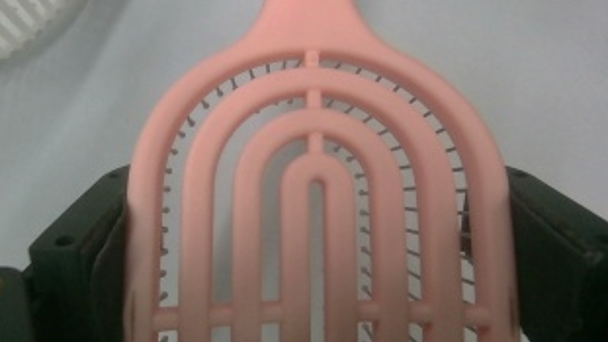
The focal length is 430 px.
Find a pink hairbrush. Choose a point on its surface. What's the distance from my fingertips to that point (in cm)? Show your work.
Where the fingertips would meet: at (306, 188), depth ≈ 11.4 cm
Pink hairbrush: at (245, 106), depth ≈ 8.5 cm
Ahead = object depth − fingertip depth = 8.5 − 11.4 = -2.9 cm
Right of the fingertips ≈ -1.5 cm
Down from the fingertips ≈ -1.8 cm
Straight-line distance = √(ahead² + right² + down²) = √((-2.9)² + (-1.5)² + (-1.8)²) = 3.7 cm
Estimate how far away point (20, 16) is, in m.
0.165
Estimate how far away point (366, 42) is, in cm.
8.7
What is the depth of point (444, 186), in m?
0.079
